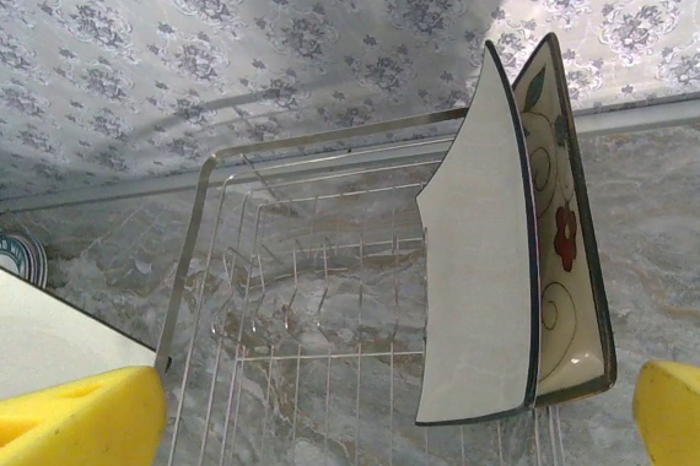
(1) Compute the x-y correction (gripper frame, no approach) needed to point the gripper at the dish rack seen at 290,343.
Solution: left 0.106 m, down 0.264 m
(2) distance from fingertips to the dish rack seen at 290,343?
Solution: 0.423 m
